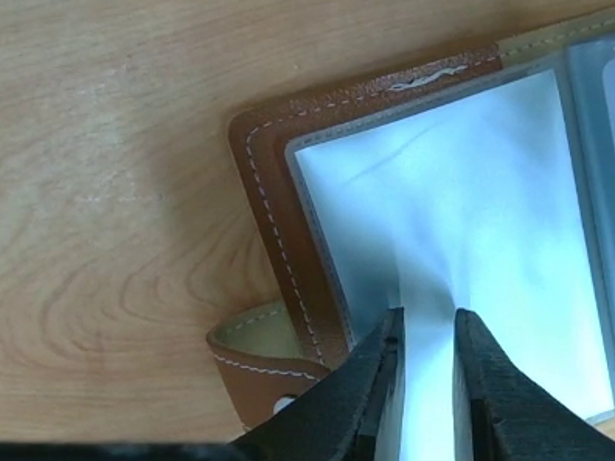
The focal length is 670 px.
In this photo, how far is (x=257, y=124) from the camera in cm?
13.8

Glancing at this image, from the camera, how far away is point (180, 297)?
148 millimetres

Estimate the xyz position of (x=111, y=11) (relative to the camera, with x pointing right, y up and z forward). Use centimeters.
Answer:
(-3.5, 4.0, 13.2)

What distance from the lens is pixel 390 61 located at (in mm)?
139

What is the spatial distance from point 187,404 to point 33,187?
0.183 feet

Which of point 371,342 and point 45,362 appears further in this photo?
point 45,362

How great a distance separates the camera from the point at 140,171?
140 mm

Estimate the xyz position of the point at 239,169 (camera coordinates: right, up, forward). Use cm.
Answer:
(-1.3, 1.2, 14.0)

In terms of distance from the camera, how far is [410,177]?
0.14 metres

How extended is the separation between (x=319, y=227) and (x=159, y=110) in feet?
0.12

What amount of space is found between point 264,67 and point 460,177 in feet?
0.15

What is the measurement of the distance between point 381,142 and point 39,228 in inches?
2.70

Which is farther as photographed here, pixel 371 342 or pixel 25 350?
pixel 25 350

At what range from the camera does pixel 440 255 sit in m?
0.14

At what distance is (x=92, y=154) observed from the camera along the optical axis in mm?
138

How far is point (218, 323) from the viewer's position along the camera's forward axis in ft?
0.49

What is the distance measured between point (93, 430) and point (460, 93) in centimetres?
10.7

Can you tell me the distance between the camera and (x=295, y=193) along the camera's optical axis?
0.455 ft

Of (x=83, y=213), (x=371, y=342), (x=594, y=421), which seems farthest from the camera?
(x=594, y=421)

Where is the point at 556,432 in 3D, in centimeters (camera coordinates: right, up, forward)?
(3.0, -2.5, 7.7)

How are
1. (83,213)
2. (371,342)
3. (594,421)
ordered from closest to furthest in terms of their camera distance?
(371,342)
(83,213)
(594,421)

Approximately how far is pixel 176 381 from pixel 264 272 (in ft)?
0.10
